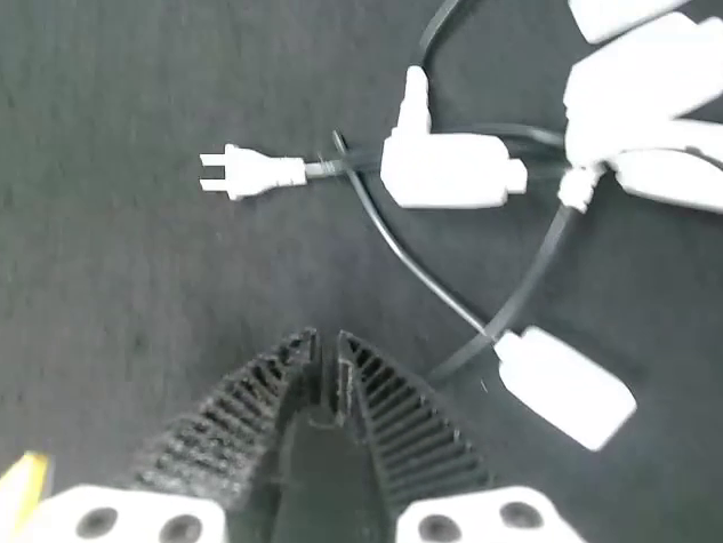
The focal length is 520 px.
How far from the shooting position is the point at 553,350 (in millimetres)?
232

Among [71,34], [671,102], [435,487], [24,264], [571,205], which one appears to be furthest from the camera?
[24,264]

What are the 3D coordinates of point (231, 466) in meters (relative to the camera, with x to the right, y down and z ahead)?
(-0.022, 0.033, 0.087)

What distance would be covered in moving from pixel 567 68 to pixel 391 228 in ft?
0.338

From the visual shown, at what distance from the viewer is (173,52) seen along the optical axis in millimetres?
259

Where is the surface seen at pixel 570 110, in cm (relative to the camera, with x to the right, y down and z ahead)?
(8.7, -6.7, 21.7)

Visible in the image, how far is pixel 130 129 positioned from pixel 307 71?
0.100m

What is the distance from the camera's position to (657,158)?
0.205 m

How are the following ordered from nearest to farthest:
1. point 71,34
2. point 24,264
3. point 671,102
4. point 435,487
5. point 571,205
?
point 435,487 → point 671,102 → point 571,205 → point 71,34 → point 24,264

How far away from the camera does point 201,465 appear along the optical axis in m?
0.087

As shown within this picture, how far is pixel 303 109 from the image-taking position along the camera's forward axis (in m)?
0.250

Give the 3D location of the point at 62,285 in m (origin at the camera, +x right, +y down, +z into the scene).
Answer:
(-0.170, 0.008, 0.294)

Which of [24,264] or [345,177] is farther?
[24,264]

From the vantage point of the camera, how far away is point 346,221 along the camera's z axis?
25.4cm

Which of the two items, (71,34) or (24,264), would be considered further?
(24,264)

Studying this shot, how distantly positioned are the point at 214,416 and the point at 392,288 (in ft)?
0.536

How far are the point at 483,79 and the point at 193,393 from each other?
22.0cm

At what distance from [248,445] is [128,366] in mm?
231

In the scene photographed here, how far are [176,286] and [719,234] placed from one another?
25.9 cm

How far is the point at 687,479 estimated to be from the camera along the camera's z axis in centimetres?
23.9

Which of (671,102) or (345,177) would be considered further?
(345,177)

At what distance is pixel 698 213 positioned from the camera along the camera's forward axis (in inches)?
8.73

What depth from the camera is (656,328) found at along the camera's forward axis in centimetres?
23.2
